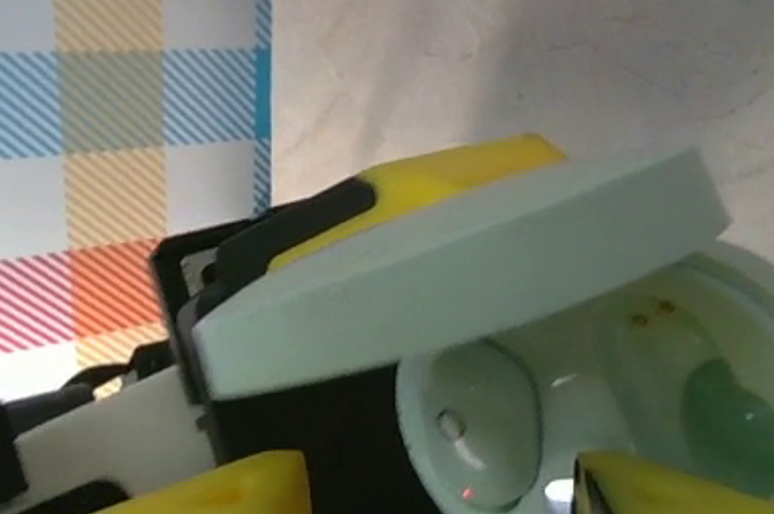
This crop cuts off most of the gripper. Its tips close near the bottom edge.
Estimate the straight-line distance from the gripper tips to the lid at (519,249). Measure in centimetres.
4.2 cm

